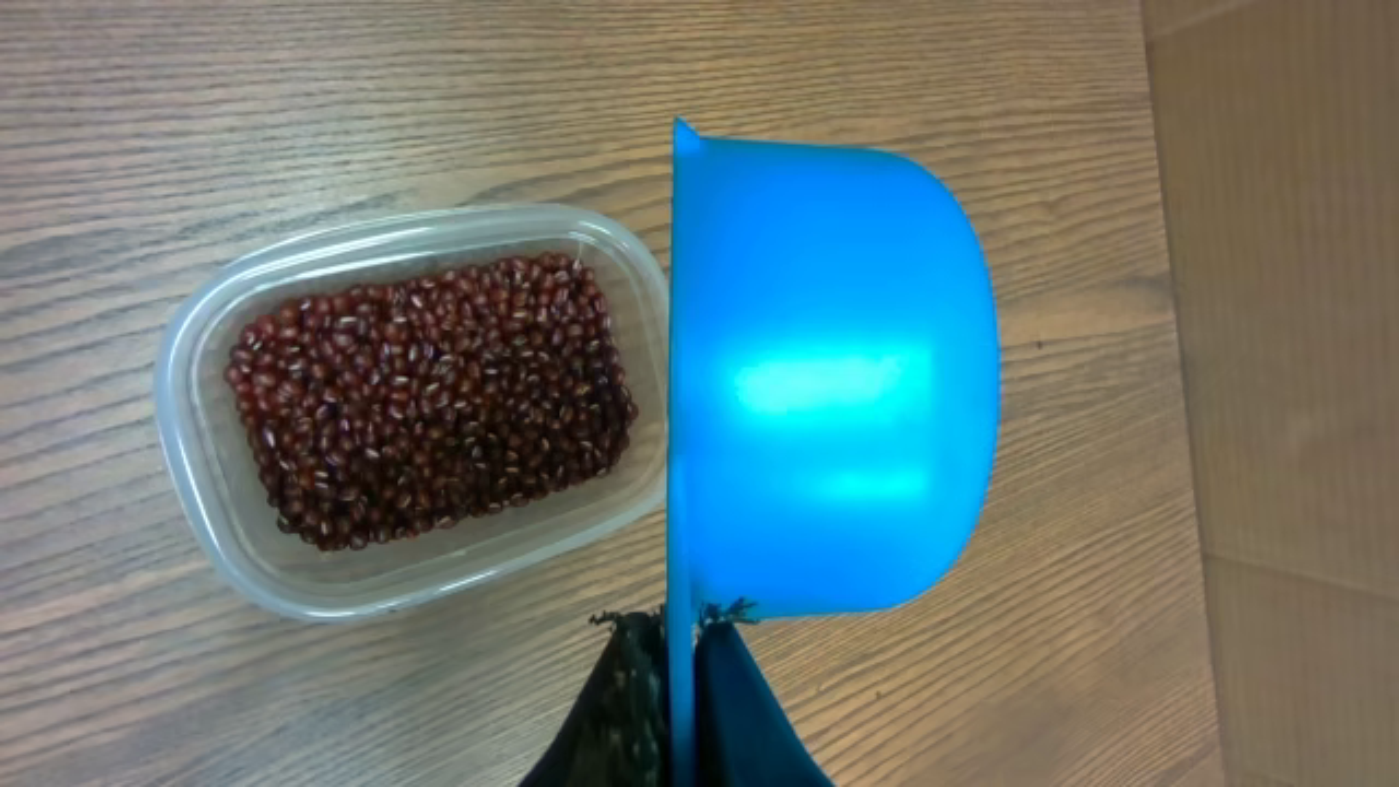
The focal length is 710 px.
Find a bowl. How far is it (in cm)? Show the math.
Pixel: (342, 586)
Edges: (380, 222), (466, 586)
Span in pixels = √((466 − 380)² + (586 − 222)²) = 374 px
Actual span ≈ 13.1 cm
Depth = focal length × actual span / span in pixels = 710 × 13.1 / 374 = 24.9 cm
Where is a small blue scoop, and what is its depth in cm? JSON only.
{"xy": [833, 309], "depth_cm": 9.9}
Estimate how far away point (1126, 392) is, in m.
0.49
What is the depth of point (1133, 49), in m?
0.48
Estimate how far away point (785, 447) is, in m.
0.10
